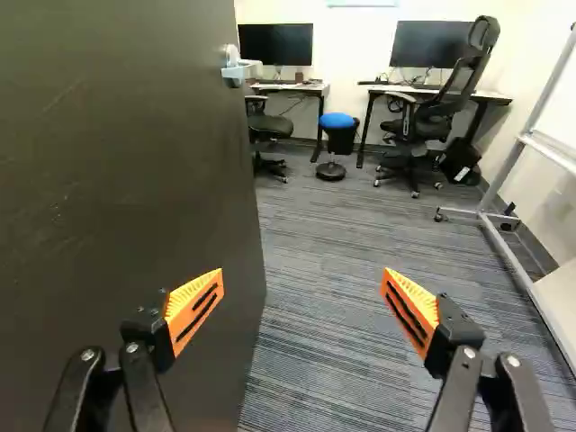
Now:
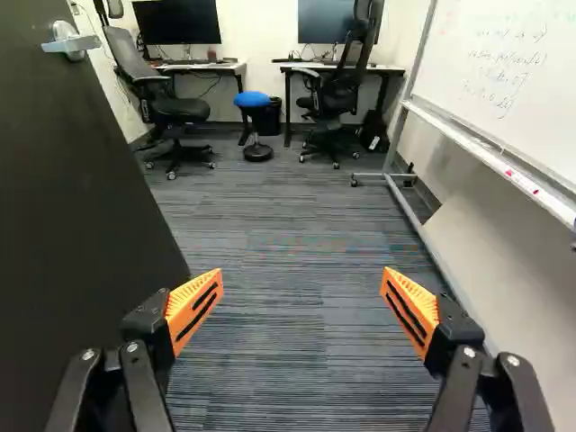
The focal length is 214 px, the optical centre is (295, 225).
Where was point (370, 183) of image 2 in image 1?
[459, 220]
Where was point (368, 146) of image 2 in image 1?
[453, 176]
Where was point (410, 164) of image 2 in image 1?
[511, 204]
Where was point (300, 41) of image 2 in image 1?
[391, 64]
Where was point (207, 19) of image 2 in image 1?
[303, 42]
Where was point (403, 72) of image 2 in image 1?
[510, 101]
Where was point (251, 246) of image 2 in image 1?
[324, 272]
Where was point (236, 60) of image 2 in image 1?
[321, 81]
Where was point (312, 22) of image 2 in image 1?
[410, 46]
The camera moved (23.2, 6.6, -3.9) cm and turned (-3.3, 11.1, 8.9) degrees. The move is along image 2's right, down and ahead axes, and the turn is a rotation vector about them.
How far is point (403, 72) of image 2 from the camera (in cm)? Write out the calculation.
In image 1: (510, 101)
Lens distortion: too large to triangulate
Estimated depth: about 208.8 cm
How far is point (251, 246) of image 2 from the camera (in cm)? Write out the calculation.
In image 1: (324, 272)
Lens distortion: small
Without the rotation = (324, 272) rotated by (3.3, -11.1, -8.9) degrees = (288, 257)
Parallax in x = 288 - 251 = 37 px
Pixels from centre = 288 - 295 = -7 px
Depth = (focal length * move right - pixels from centre * move ahead) / parallax = (214 * 23.2 - (-7) * (-3.9)) / 37 = (4964.8 - 27.3) / 37 = 4937.5 / 37 = 133.4 cm
